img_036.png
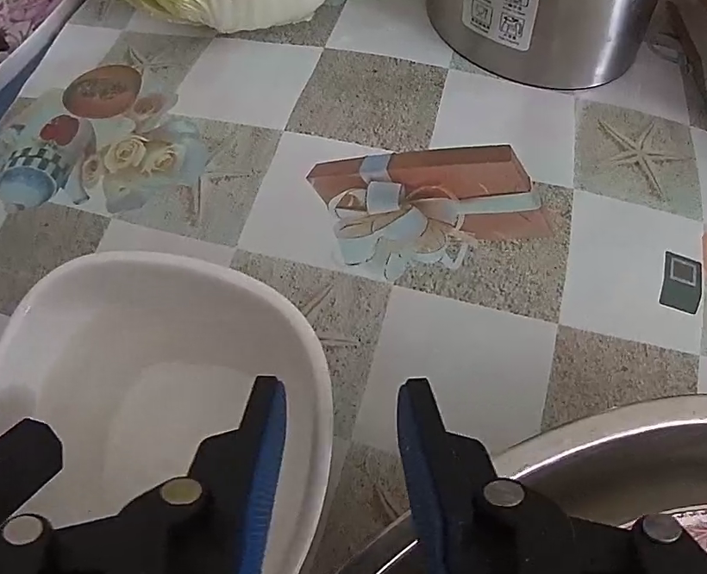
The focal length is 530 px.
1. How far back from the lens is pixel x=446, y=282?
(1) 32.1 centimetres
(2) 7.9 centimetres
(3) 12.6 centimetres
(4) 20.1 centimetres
(4)
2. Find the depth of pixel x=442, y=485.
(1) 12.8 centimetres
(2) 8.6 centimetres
(2)
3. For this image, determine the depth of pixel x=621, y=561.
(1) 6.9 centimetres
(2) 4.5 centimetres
(1)
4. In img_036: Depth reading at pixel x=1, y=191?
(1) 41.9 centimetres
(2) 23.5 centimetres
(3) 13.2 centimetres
(2)
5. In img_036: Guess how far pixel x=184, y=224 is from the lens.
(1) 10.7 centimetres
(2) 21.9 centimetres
(2)
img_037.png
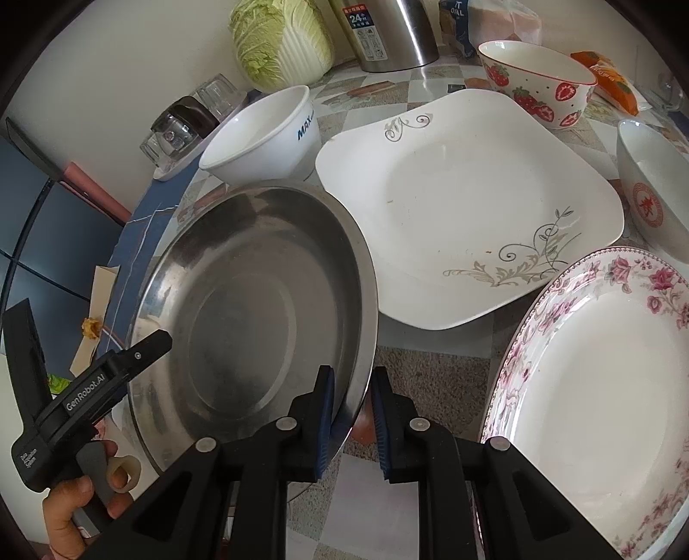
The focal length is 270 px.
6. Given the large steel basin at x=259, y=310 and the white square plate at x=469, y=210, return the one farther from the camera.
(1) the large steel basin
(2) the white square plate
(1)
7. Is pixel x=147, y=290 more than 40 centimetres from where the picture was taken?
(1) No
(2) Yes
(1)
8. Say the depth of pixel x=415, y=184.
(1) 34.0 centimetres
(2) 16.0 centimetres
(2)
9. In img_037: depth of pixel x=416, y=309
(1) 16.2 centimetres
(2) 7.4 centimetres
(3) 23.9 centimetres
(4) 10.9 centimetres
(4)
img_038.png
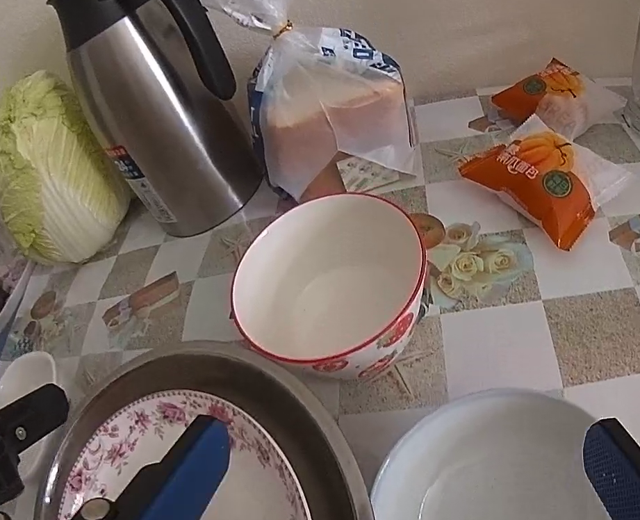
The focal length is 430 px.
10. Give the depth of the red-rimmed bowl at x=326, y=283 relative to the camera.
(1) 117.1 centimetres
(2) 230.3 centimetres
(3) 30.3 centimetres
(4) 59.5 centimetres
(3)
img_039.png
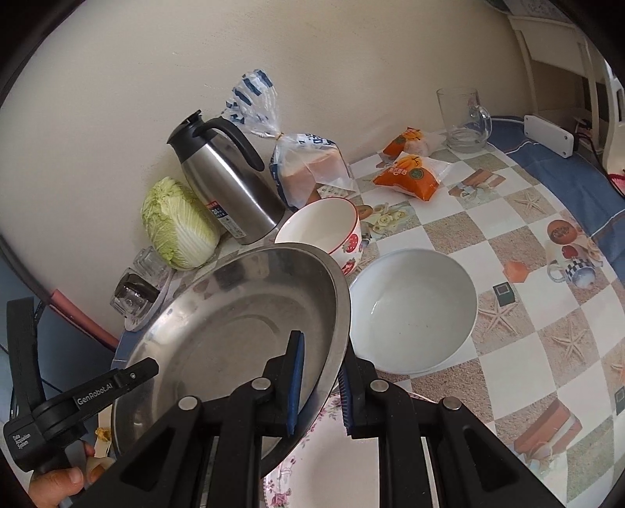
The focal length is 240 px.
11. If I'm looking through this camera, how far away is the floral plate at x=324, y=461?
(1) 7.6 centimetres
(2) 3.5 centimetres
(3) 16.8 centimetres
(3)
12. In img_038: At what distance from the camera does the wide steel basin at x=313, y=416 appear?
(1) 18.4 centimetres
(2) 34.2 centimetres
(1)
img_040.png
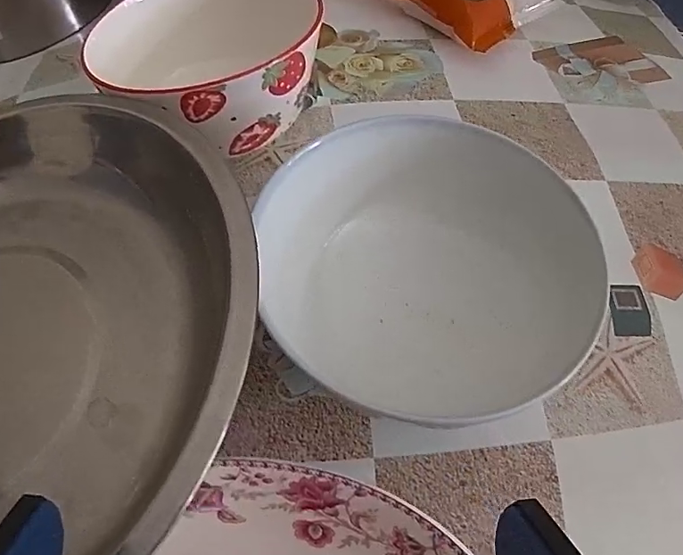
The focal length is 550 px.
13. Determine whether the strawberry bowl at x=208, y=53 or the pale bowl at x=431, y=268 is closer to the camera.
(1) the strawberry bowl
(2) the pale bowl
(2)
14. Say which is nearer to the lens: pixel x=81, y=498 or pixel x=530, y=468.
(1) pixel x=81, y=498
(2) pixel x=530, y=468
(1)
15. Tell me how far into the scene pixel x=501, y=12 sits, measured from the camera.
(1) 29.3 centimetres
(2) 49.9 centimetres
(1)
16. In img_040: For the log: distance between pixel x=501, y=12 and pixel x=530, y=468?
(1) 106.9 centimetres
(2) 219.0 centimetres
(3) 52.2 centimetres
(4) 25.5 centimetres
(4)
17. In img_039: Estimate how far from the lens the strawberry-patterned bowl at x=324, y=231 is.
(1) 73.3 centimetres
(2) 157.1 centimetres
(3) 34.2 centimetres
(3)
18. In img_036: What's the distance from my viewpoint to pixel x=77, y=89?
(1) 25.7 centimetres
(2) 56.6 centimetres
(1)
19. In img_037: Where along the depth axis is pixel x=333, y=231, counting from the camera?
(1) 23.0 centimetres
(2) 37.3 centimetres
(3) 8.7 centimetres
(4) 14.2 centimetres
(4)
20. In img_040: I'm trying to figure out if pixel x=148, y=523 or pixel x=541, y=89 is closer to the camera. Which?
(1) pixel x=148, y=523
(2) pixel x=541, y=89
(1)
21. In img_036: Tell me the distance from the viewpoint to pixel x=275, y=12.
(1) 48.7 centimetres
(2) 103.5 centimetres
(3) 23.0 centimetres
(3)
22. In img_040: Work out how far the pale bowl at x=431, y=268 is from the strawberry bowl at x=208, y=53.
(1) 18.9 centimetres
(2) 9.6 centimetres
(1)
